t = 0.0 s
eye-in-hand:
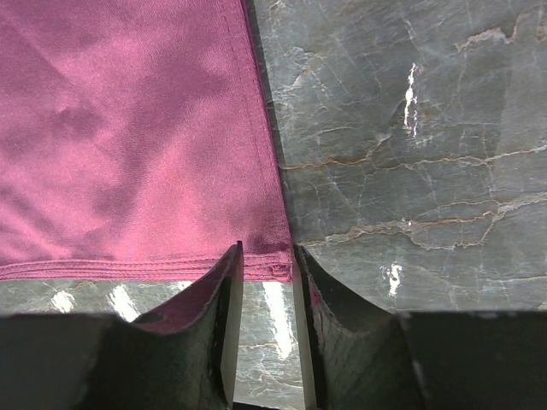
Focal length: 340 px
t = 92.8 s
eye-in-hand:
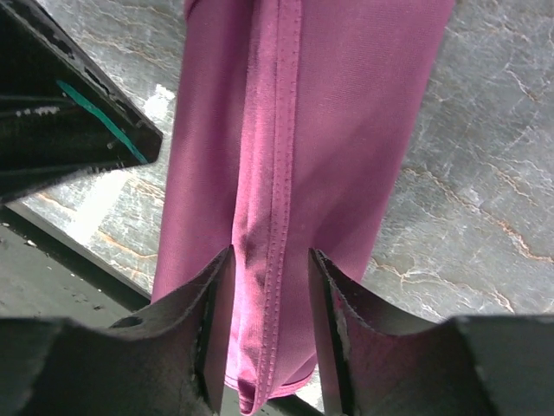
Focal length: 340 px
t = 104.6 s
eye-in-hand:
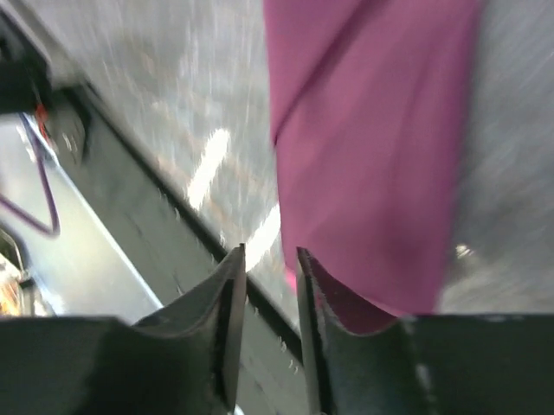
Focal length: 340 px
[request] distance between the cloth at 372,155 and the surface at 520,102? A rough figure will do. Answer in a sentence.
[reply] The surface at 520,102 lies at a distance from the cloth at 372,155 of about 6 cm.
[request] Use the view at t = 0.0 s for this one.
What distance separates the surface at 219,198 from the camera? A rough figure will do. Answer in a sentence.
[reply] The surface at 219,198 sits 15 cm from the camera.
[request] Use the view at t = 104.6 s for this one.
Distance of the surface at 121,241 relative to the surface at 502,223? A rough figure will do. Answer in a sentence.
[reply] The estimated distance from the surface at 121,241 to the surface at 502,223 is 34 cm.
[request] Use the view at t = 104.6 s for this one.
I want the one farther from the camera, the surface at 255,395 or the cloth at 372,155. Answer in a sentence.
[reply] Comparing how far the surface at 255,395 and the cloth at 372,155 are from the camera, the farther is the surface at 255,395.
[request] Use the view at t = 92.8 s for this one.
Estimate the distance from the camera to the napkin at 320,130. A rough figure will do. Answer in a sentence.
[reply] The z-distance from the camera to the napkin at 320,130 is 13 cm.
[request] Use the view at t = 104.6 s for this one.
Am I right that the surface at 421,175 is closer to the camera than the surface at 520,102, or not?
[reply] no
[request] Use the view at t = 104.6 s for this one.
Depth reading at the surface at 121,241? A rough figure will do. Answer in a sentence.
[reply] Along the camera's viewing axis, the surface at 121,241 is 36 cm out.
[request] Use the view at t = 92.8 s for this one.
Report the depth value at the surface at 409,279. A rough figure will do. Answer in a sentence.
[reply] Looking through the camera, the surface at 409,279 is about 17 cm away.
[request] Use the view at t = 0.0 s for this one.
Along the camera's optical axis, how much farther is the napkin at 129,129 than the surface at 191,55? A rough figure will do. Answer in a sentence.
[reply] The distance from the camera to the napkin at 129,129 exceeds that to the surface at 191,55 by 2 cm.
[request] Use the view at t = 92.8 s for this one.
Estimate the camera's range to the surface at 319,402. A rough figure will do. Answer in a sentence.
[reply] The surface at 319,402 is at a depth of 23 cm.
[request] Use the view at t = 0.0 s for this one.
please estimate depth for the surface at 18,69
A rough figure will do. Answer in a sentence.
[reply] The camera sees the surface at 18,69 at a depth of 15 cm.
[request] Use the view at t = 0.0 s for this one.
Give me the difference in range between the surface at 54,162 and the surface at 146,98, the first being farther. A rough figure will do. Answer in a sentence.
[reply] Seen from the camera, the surface at 54,162 lies further off than the surface at 146,98 by about 3 cm.
